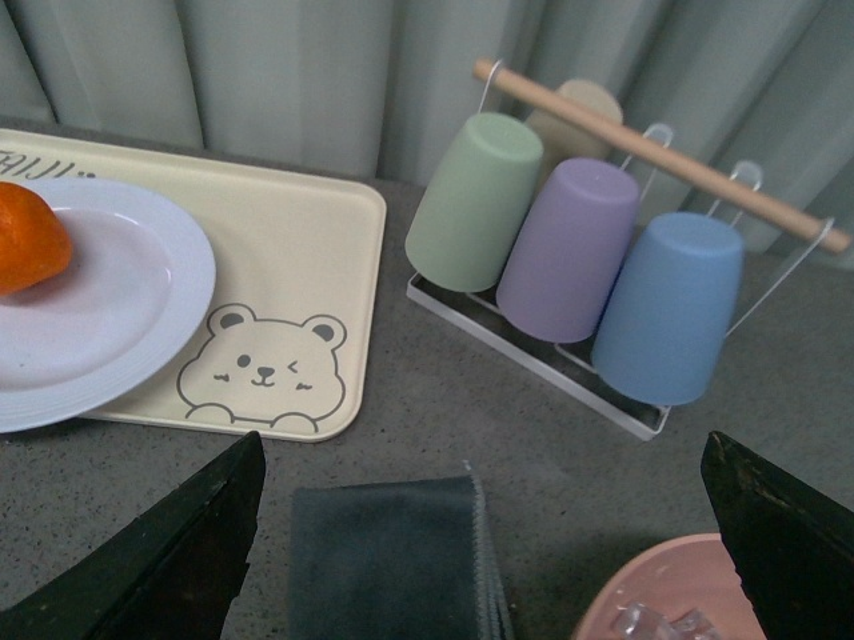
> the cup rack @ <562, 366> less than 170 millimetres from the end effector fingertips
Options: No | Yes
No
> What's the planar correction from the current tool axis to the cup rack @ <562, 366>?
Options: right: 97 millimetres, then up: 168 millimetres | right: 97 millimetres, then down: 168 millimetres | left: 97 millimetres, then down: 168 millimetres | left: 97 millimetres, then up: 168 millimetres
right: 97 millimetres, then down: 168 millimetres
